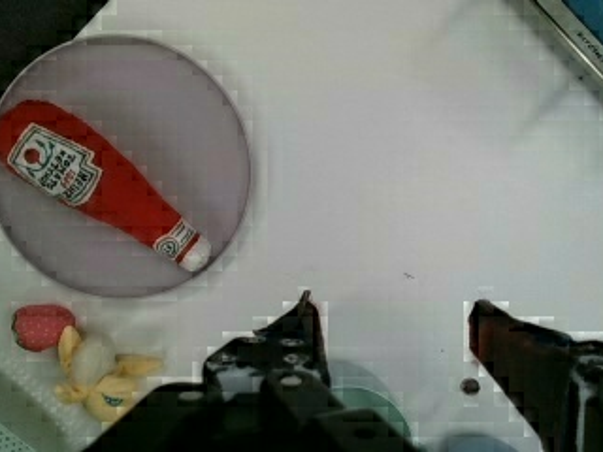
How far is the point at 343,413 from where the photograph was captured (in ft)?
0.293

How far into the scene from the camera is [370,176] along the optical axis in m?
0.595

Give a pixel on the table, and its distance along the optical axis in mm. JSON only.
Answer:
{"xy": [402, 170], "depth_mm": 597}

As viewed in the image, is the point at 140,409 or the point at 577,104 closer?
the point at 140,409

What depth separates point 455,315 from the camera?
60.1 cm

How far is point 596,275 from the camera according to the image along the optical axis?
0.608 metres

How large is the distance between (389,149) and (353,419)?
52.7 cm

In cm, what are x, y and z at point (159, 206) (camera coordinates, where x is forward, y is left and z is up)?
(53.3, 13.1, 1.8)

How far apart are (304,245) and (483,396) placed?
0.778 ft

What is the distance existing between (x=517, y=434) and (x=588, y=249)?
0.202 m

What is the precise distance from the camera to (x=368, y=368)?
1.953 ft

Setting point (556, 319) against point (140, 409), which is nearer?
point (140, 409)

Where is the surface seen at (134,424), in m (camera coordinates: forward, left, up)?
(0.091, 0.026, -0.031)

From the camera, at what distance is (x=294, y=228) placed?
23.28 inches

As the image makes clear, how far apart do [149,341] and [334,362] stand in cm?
18.8

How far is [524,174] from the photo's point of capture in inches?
23.81

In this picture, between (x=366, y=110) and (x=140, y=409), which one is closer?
(x=140, y=409)

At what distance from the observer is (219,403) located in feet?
0.348
